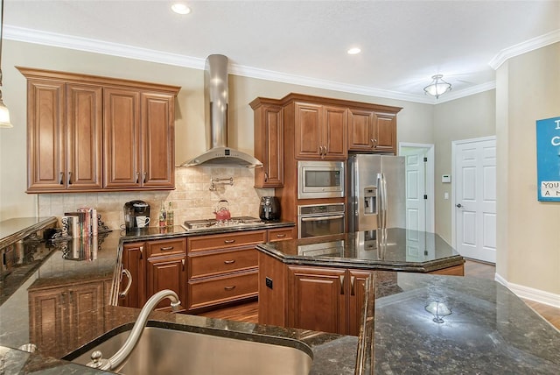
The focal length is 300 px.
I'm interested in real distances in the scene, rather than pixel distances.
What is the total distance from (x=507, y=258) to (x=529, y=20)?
2.75 m

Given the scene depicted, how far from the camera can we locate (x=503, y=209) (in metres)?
3.90

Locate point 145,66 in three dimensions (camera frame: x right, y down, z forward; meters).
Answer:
(-1.62, -1.46, 3.59)

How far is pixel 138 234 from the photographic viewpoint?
303cm

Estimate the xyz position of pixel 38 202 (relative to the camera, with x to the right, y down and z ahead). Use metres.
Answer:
(-2.49, 0.16, 3.08)

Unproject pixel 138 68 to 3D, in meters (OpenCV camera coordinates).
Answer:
(-1.69, -1.41, 3.56)

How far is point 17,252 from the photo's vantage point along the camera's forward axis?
2.12 metres

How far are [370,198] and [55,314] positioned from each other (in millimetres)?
3671

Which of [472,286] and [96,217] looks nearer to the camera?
[472,286]

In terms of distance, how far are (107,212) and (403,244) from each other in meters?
3.08

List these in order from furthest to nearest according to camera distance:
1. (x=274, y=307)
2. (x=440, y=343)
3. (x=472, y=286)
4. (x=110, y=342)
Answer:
(x=274, y=307) > (x=472, y=286) > (x=110, y=342) > (x=440, y=343)

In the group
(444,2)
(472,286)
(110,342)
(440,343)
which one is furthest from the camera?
(444,2)

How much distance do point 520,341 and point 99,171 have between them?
3402 millimetres

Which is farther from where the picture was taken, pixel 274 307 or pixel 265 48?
pixel 265 48

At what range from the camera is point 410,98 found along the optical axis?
5605 mm

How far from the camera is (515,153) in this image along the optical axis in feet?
12.2

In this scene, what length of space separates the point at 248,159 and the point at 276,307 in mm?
1968

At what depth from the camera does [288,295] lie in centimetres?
192

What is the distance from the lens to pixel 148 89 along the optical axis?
128 inches

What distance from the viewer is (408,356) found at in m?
0.72

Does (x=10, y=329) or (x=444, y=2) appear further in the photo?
(x=444, y=2)

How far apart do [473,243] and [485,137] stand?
6.03ft

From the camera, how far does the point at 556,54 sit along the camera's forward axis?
335 cm
